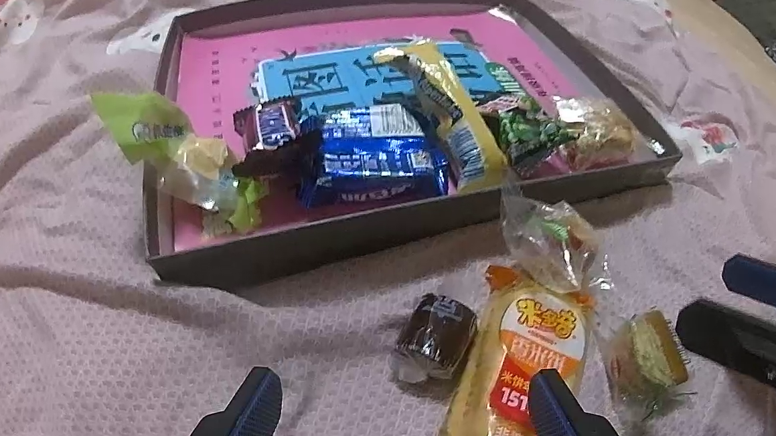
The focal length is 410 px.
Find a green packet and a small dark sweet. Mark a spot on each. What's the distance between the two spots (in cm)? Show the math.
Green packet: pixel (150, 128), depth ≈ 15.0 cm
Small dark sweet: pixel (437, 337), depth ≈ 15.2 cm
Gap in the image plane ≈ 15.2 cm
Depth gap = 15.2 − 15.0 = 0.2 cm
Distance = √(gap in the image plane² + depth gap²) = √(15.2² + 0.2²) = 15.2 cm
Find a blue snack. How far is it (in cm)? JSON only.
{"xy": [374, 156], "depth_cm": 18.4}
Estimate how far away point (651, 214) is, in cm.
22.7
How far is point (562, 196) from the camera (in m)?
0.203
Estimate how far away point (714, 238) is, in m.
0.222
